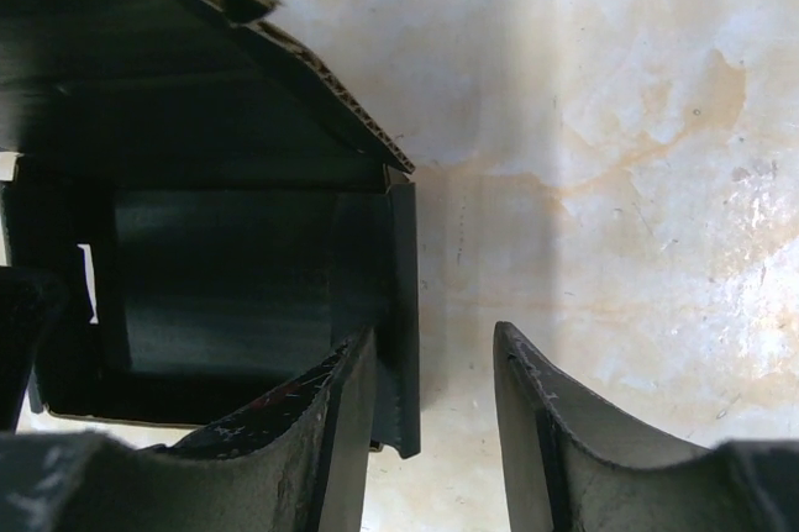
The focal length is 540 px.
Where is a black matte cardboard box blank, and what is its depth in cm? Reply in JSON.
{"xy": [213, 188], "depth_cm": 17.7}
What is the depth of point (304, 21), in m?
0.169
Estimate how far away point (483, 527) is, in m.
0.181
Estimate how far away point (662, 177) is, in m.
0.151
